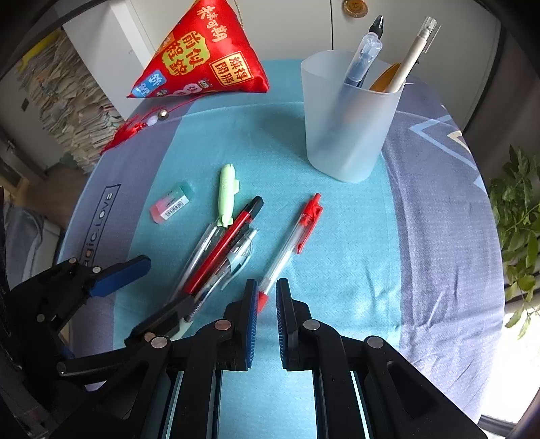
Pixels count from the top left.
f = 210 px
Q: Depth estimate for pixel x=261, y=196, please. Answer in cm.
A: Roughly 18.0cm
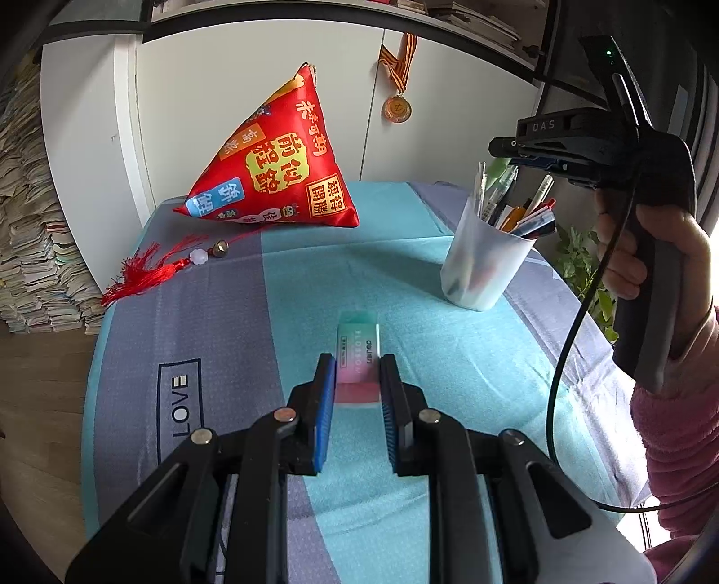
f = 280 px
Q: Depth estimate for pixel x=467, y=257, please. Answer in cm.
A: Roughly 23.7cm
